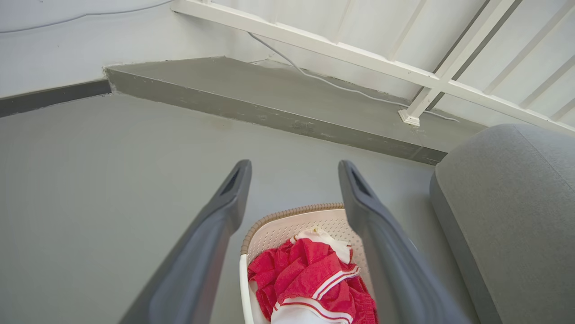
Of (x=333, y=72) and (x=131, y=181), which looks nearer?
(x=131, y=181)

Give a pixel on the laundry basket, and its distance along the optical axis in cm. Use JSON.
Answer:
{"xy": [287, 222], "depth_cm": 38.6}

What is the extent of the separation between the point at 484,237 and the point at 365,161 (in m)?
0.36

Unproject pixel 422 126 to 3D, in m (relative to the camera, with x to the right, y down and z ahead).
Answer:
(0.528, -0.110, 0.848)

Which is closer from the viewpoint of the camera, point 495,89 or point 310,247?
point 310,247

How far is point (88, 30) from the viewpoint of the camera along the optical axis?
500 mm

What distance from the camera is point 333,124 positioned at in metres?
0.70

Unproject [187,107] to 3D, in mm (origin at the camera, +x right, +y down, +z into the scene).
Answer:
(-307, -146, 671)

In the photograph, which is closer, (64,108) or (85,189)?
(85,189)

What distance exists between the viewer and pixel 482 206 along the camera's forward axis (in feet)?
1.50

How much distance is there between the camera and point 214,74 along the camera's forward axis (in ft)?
2.32

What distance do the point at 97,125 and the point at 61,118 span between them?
8.9 cm

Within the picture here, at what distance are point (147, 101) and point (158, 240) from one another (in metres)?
0.44

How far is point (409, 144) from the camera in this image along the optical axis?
0.75 meters

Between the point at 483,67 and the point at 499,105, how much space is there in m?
0.20

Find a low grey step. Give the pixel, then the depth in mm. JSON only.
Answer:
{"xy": [269, 103], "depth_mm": 679}

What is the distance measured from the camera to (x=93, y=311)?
12.69 inches

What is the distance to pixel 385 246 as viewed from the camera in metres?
0.06

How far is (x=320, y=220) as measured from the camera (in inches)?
16.81
